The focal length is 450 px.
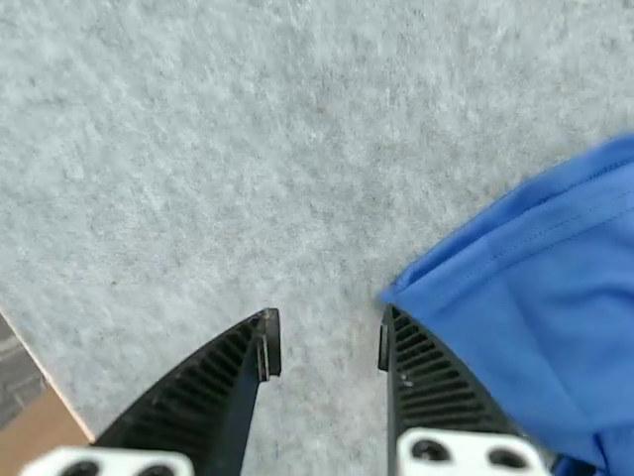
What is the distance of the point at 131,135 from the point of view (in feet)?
0.631

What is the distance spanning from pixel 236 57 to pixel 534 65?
0.121 metres

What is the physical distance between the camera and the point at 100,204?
0.199 metres

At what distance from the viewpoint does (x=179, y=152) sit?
19.4 centimetres

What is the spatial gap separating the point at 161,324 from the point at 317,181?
99 millimetres

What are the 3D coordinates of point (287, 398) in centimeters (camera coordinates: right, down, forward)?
(-0.9, 8.0, 22.2)

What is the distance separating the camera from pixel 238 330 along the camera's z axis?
11.9cm

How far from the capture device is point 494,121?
18.9cm

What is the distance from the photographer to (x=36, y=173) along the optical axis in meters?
0.197

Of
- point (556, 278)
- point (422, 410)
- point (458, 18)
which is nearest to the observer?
point (422, 410)

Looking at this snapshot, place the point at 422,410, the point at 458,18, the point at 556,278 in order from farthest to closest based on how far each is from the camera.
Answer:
the point at 556,278
the point at 458,18
the point at 422,410

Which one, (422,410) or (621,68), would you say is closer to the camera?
(422,410)

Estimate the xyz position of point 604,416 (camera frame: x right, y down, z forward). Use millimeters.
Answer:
(141, 85, 212)

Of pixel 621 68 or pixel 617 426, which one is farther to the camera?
pixel 617 426

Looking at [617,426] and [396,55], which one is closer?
[396,55]

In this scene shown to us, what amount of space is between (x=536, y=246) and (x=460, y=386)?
0.129 metres

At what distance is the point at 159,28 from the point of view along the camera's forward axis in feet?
0.596

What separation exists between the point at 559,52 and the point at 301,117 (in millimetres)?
107

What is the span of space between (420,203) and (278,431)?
0.132m

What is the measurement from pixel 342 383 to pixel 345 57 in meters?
0.149

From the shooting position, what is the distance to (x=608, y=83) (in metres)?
0.184

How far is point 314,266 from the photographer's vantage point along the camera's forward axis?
205 mm

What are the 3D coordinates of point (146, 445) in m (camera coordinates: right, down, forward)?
(-0.028, 0.037, 0.079)
